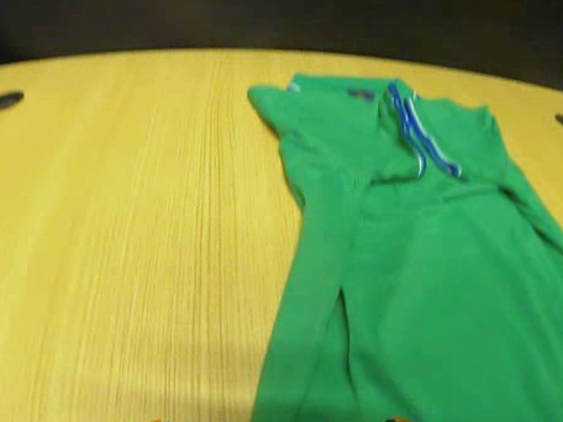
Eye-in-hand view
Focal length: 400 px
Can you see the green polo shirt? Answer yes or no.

Yes.

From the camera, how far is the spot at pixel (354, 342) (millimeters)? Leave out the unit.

213

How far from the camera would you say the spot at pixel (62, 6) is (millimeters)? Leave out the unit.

427

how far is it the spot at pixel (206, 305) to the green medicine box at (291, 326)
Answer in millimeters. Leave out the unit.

Green medicine box not found.

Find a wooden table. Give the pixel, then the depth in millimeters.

(50, 275), 229 mm

